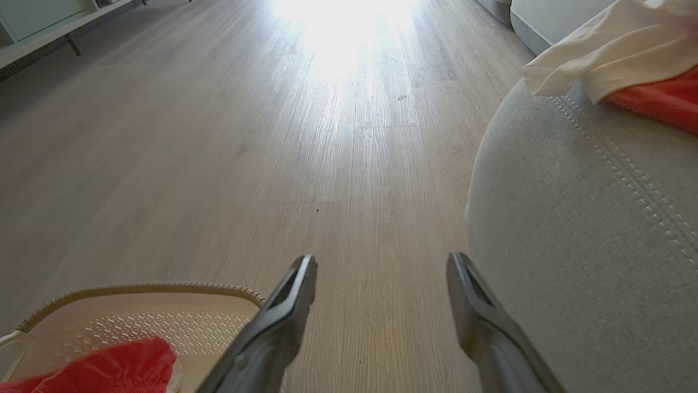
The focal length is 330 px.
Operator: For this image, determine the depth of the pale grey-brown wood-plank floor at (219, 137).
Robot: 93.9 cm.
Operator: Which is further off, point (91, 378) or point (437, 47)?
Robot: It would be point (437, 47).
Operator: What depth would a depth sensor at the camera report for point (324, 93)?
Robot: The depth is 109.2 cm.
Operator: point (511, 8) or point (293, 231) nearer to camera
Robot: Point (293, 231) is in front.
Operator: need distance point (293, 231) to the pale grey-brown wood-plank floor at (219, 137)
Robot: ~44.7 cm
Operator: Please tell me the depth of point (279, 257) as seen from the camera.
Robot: It's roughly 60.4 cm from the lens.
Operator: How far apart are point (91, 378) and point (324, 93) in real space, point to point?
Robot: Just about 92.2 cm.
